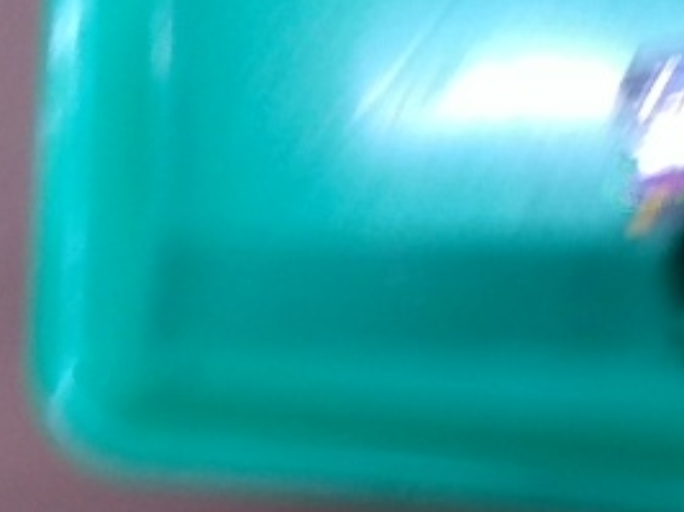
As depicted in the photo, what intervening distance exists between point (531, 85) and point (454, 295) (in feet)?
0.199

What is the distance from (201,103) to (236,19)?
0.025 meters

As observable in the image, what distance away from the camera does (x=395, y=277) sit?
274 mm

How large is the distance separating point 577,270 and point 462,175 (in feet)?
0.133

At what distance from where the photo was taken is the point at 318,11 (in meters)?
0.273

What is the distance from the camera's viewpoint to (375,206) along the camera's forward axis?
0.274 meters

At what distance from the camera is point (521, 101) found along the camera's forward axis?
0.863ft

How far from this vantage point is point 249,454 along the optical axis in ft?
0.877

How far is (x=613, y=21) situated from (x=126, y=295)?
0.152 meters

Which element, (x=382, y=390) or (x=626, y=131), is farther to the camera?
(x=382, y=390)

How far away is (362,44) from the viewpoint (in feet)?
0.891

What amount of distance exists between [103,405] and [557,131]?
0.464ft

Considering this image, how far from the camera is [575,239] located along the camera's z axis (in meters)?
0.263

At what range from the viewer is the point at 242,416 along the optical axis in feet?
0.911

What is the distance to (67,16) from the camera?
10.50 inches

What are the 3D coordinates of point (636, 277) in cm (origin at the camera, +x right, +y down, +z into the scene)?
(8.0, 0.6, 26.0)

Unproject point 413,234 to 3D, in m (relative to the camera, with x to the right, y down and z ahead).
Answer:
(0.020, -0.006, 0.272)

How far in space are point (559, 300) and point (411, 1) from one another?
0.090m

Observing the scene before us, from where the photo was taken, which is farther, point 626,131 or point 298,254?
point 298,254

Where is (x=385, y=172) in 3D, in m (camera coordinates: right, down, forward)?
(0.013, -0.023, 0.273)
